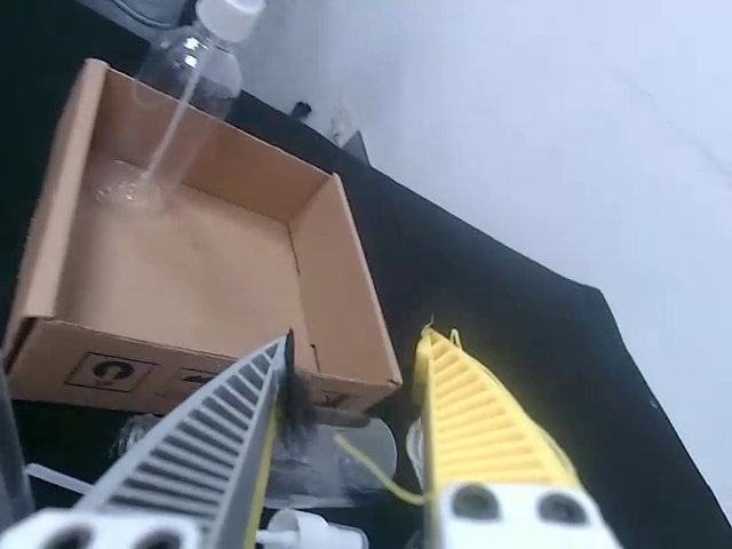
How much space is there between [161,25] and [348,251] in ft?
1.256

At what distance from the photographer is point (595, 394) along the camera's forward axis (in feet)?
1.800

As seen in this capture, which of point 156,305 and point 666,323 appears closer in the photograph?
point 156,305

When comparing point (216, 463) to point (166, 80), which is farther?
point (166, 80)

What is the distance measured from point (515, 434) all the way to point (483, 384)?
0.051 ft

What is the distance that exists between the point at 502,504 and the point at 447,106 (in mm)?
1123

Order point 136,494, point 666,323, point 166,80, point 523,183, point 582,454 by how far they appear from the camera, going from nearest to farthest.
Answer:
1. point 136,494
2. point 166,80
3. point 582,454
4. point 666,323
5. point 523,183

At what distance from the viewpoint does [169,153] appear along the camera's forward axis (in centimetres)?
26.7

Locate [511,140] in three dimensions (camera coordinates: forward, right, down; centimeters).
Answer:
(95.5, 29.2, -23.8)

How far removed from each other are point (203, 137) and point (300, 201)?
10.0 cm

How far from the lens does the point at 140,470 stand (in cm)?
8.2

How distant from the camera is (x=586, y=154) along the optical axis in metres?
0.824

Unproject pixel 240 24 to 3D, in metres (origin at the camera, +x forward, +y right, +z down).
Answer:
(0.206, -0.045, -0.097)

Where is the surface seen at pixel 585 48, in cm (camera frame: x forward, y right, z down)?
(85.5, 38.1, -36.3)

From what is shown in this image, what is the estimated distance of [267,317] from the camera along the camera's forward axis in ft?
0.966

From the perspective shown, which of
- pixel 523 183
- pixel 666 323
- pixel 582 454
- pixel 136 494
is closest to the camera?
pixel 136 494

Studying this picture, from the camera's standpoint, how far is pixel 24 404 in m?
0.188

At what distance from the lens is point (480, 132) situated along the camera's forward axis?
3.364ft

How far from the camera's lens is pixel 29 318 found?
0.161 meters

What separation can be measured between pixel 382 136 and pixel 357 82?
23.8 cm

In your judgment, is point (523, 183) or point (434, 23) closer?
point (523, 183)

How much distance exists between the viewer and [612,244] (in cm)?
76.6

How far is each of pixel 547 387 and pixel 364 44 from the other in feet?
3.954
